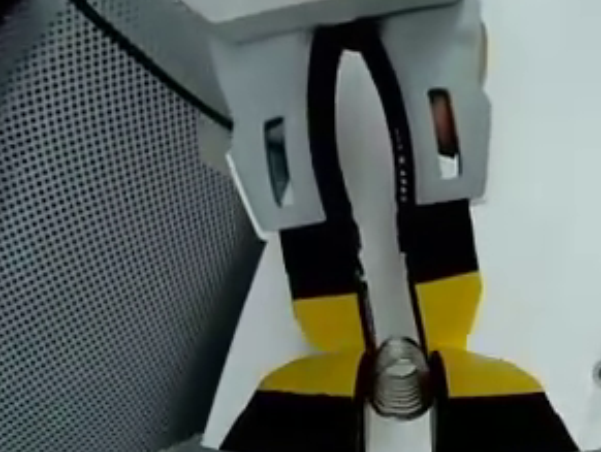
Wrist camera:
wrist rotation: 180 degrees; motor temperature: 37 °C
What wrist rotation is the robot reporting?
180 degrees

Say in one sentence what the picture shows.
A two-fingered gripper has a small metallic coil between its tips, above a white surface beside a grey perforated panel or mesh.

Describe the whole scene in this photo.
A gripper with grey mounts and black and yellow fingers reaches down over a plain white surface. Between its fingertips is a small, silvery, coiled object that looks like a spring. On the left is a grey surface covered in rows of small dark holes.

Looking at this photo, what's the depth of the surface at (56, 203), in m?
0.179

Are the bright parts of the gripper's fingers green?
No, they are yellow.

